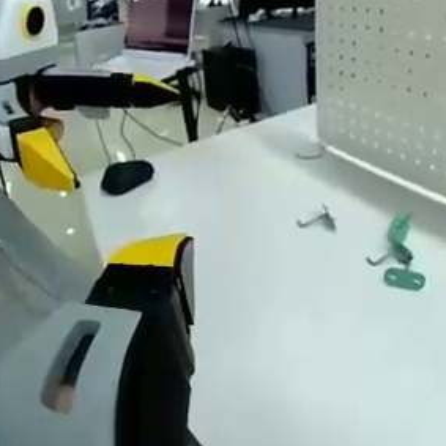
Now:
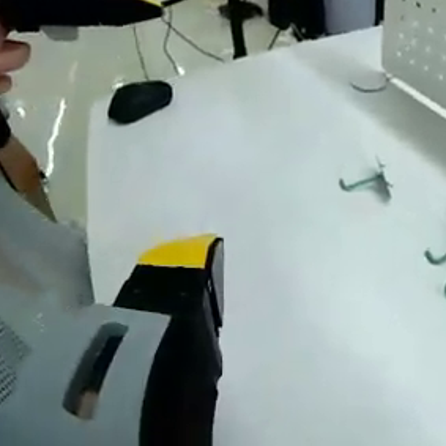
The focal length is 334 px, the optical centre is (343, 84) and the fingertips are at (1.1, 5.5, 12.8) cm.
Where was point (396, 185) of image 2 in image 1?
[338, 219]
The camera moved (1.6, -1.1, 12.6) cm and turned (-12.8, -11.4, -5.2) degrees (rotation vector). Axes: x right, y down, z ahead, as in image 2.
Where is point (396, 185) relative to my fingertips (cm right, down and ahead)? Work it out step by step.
In image 1: (338, 219)
Lens distortion: too large to triangulate
Depth ≈ 30.8 cm
Right of the camera ≈ 5.1 cm
Down from the camera ≈ 9.7 cm
From the fingertips = (right, down, depth) − fingertips = (5.1, 9.7, 30.8) − (1.1, 5.5, 12.8) = (4.0, 4.2, 18.0) cm
If I closed now, would that point be between the fingertips? no
